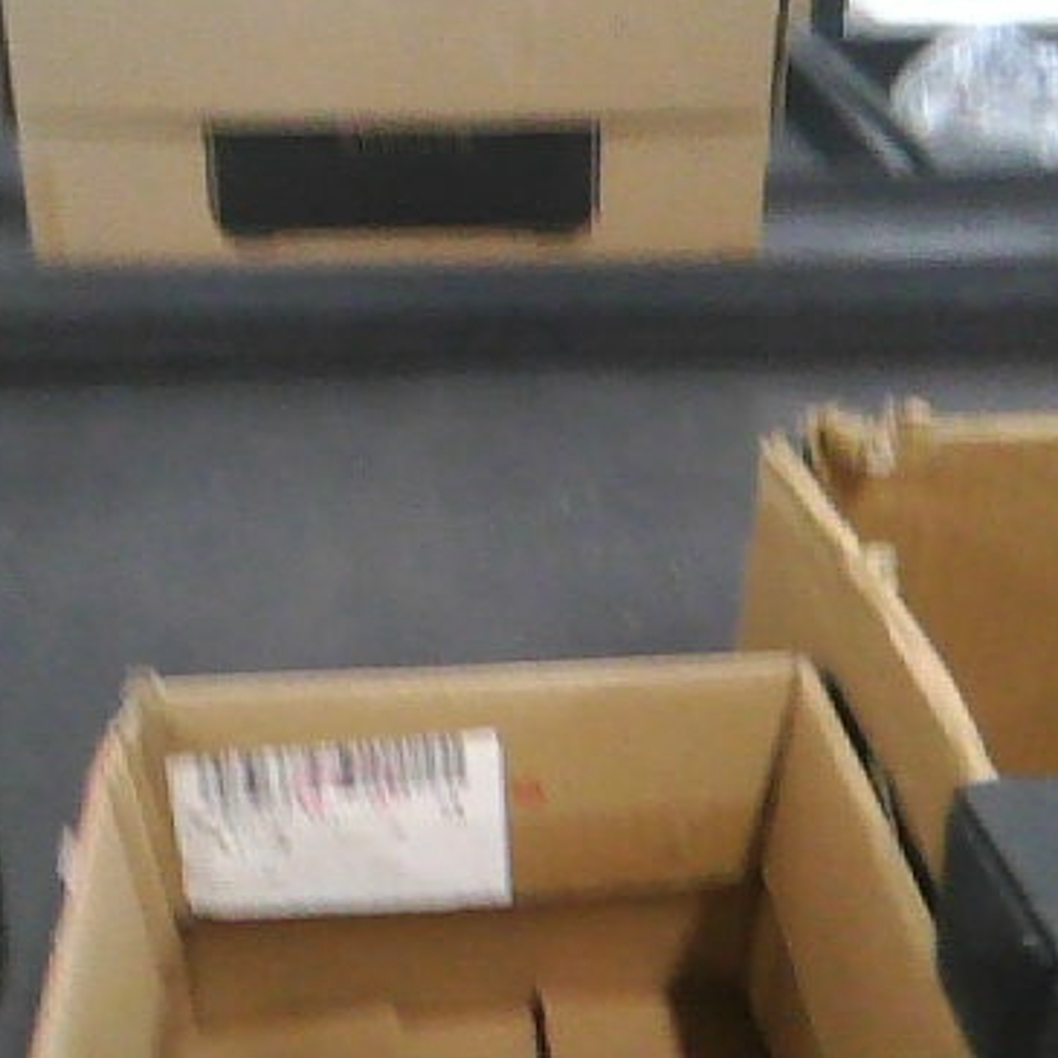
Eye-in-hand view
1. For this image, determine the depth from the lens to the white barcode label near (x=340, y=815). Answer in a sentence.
The white barcode label near (x=340, y=815) sits 420 millimetres from the camera.
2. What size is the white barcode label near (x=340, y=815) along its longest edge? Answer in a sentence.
Measured end to end, the white barcode label near (x=340, y=815) is approximately 97 millimetres.
